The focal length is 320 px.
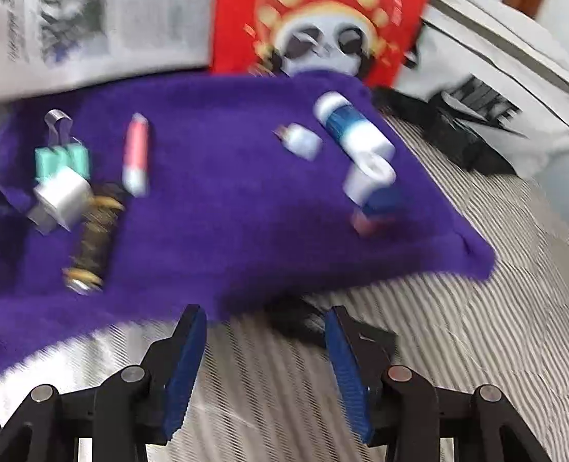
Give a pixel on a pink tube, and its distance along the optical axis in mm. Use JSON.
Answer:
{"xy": [137, 155], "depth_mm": 207}

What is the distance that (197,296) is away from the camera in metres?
0.14

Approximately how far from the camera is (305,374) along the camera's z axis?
162 mm

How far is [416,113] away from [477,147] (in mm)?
87

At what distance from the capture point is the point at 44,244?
16.6 cm

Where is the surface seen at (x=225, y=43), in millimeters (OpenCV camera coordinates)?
(-52, -173, 253)

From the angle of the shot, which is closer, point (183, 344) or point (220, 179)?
point (183, 344)

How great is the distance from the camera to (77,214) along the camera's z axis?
178 millimetres

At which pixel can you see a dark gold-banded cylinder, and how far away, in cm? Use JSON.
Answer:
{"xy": [93, 238], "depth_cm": 16.7}

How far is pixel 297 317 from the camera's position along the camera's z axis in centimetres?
16.7

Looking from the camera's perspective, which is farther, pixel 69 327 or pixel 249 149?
pixel 249 149

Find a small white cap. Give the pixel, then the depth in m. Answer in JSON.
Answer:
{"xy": [301, 140], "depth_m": 0.249}

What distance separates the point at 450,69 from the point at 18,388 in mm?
488

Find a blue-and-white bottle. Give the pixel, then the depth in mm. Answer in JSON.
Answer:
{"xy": [349, 122], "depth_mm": 259}

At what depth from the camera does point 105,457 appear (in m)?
0.04

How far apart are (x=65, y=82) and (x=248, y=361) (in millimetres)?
248

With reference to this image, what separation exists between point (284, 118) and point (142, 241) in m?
0.18

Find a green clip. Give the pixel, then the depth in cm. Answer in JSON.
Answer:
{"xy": [62, 161], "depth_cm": 19.1}

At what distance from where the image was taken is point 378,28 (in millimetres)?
279

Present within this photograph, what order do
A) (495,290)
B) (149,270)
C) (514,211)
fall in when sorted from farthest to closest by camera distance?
(514,211) > (495,290) > (149,270)

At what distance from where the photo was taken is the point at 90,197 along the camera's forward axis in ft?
0.60

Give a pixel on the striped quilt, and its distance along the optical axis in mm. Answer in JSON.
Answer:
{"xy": [451, 339], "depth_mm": 191}

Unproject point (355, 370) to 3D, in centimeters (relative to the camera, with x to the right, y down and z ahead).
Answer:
(2.0, 3.8, 8.0)
